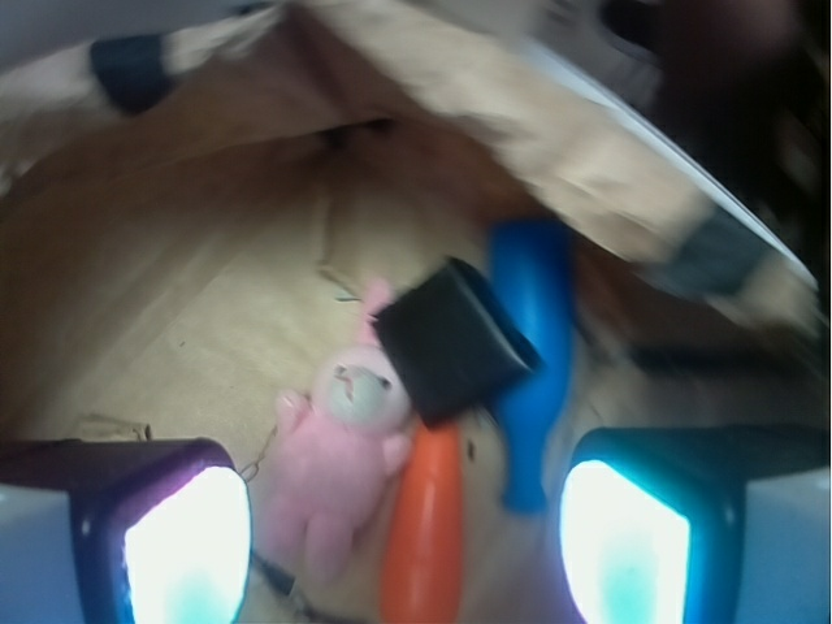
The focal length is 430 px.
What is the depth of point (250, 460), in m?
0.164
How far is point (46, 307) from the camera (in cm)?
14.8
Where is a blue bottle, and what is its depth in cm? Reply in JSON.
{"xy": [541, 299], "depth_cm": 15.8}
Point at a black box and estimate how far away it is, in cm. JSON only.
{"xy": [454, 341], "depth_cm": 14.4}
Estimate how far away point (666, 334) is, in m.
0.148
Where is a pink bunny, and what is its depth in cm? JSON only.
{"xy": [341, 456], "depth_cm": 14.3}
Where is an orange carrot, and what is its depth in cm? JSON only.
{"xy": [423, 533], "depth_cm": 15.1}
